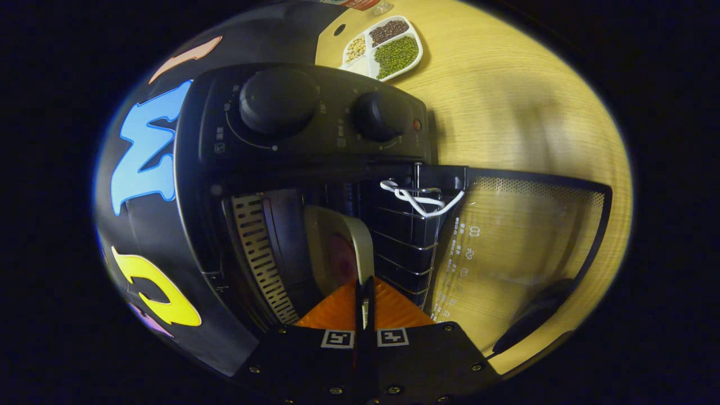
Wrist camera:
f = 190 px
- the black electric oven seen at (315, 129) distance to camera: 3 in
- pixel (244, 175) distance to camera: 3 in
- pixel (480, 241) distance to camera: 6 in
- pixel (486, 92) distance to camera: 4 in
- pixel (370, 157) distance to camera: 4 in
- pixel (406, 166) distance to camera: 5 in
